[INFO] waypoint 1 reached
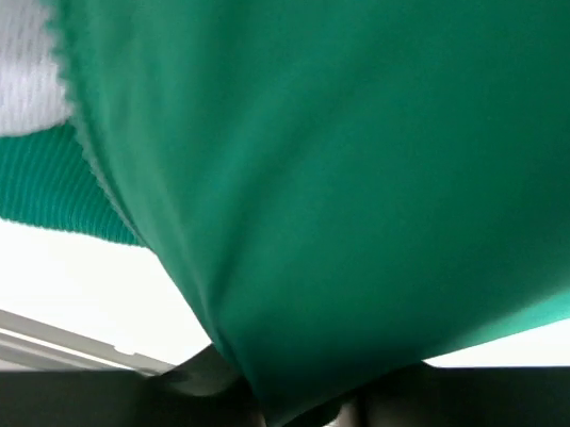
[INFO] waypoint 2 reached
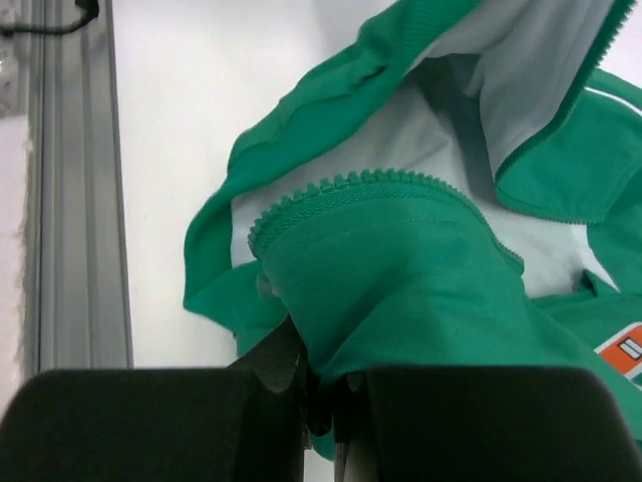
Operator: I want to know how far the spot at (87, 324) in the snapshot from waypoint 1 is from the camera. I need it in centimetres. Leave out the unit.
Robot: 18.4
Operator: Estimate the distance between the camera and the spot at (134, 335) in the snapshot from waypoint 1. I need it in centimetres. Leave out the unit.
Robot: 19.0
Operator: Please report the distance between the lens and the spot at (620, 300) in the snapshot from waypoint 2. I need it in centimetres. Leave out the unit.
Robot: 26.8
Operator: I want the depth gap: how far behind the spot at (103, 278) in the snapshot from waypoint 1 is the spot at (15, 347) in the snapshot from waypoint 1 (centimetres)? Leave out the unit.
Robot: 7.0
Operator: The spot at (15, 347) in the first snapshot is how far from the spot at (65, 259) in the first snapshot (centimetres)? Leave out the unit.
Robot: 11.6
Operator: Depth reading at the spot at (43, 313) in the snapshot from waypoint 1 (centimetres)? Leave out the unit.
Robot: 18.0
